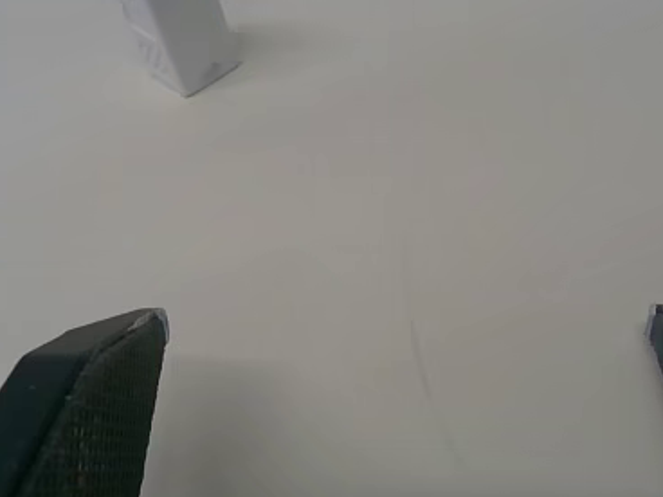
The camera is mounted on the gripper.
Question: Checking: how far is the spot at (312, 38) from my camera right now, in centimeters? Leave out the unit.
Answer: 18.1

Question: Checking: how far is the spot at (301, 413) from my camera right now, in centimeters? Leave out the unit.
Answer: 11.1

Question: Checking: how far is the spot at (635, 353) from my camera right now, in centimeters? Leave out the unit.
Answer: 10.8

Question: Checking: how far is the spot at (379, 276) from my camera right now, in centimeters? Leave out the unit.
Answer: 12.5

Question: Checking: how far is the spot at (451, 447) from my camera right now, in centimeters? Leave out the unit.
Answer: 10.5

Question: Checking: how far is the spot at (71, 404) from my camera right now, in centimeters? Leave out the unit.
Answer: 6.9

